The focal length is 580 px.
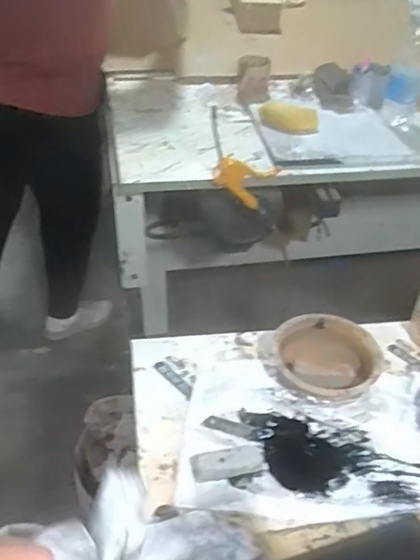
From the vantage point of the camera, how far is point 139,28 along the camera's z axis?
149.7 cm

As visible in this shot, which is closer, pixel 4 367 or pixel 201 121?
pixel 201 121

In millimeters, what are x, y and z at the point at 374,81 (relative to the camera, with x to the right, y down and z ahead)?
(361, -433, 1291)

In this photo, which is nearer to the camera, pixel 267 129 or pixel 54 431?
pixel 267 129

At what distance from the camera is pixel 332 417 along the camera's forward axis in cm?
65.3

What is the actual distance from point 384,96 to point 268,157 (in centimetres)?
33.8

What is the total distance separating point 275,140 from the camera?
1.149 metres

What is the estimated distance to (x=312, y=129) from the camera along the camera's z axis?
1.173m

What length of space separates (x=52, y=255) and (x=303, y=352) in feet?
4.871

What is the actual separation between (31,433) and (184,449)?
1372 mm

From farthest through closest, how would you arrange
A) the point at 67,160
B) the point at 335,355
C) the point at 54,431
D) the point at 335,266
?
the point at 335,266 → the point at 54,431 → the point at 67,160 → the point at 335,355

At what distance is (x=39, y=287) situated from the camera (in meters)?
2.209

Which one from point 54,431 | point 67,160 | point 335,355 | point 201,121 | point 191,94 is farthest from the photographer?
point 54,431

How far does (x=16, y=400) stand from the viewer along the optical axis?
1.907 m

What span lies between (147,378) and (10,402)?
136.6cm

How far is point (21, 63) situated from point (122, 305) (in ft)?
3.006

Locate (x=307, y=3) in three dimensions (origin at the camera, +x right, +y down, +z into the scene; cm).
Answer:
(30.8, -86.7, 186.9)

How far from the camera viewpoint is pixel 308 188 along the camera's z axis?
1.167 meters

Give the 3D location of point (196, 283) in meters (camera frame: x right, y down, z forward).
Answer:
(-0.058, 0.017, 2.437)

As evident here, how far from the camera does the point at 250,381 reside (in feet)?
2.235

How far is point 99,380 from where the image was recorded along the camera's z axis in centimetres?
191.6

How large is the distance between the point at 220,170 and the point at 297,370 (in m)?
0.451
